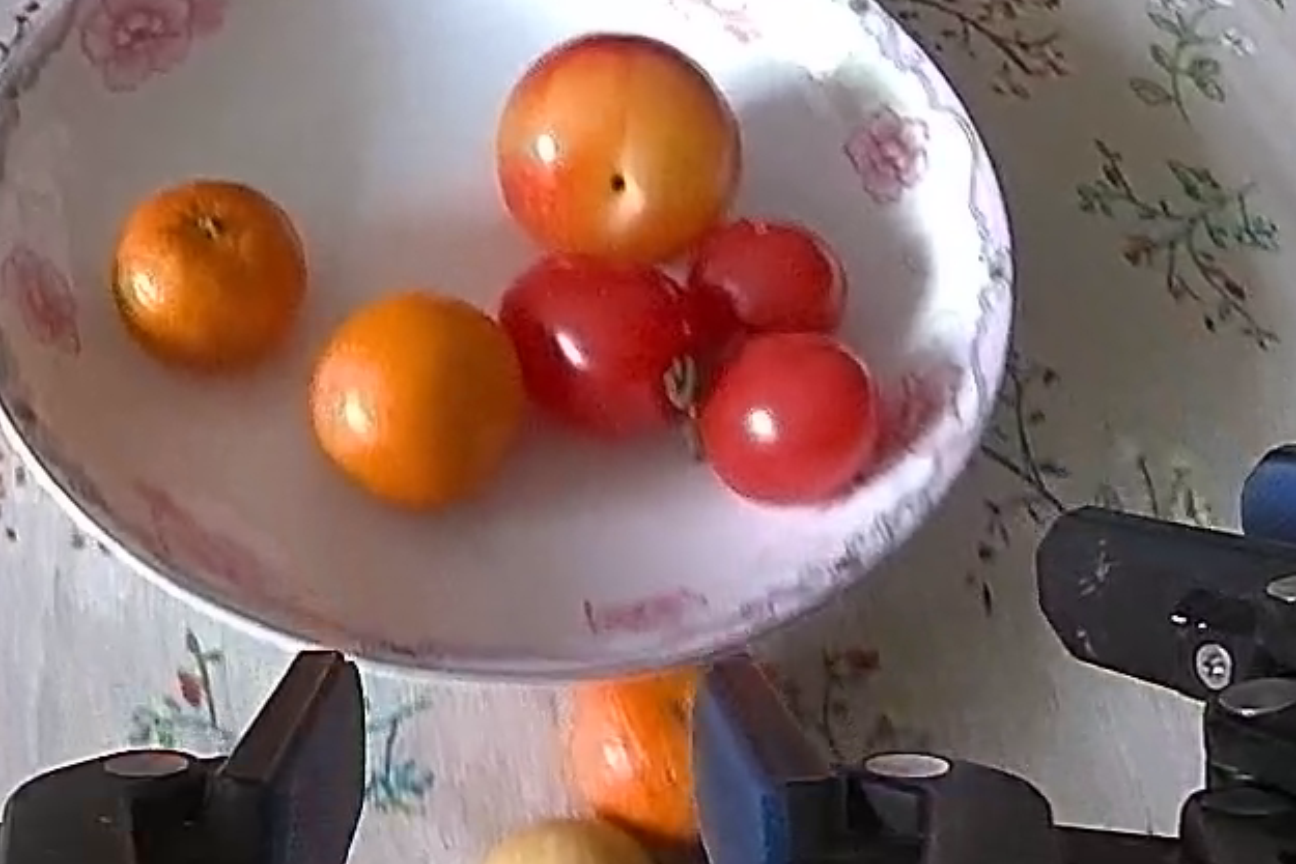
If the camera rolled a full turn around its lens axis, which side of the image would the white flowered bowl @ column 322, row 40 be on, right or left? left
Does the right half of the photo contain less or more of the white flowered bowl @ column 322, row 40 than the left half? less
